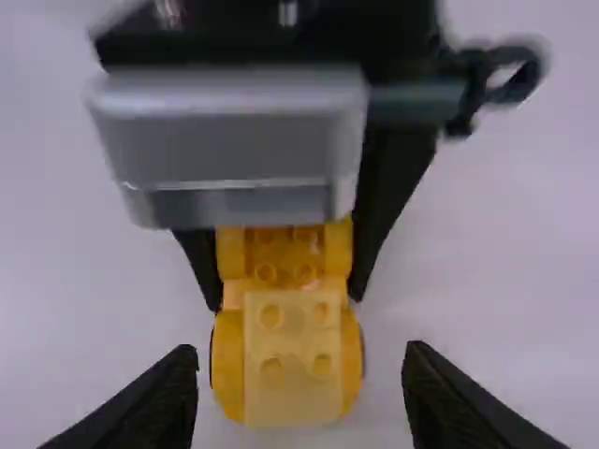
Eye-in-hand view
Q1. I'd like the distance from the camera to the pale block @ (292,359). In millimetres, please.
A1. About 124 mm from the camera.

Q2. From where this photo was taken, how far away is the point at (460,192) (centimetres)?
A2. Roughly 19.2 cm.

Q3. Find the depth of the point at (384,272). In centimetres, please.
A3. I'd say 17.4 cm.

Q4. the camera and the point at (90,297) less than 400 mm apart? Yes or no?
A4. Yes.

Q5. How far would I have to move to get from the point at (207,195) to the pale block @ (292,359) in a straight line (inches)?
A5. About 3.0 in apart.

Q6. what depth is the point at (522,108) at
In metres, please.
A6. 0.213 m.

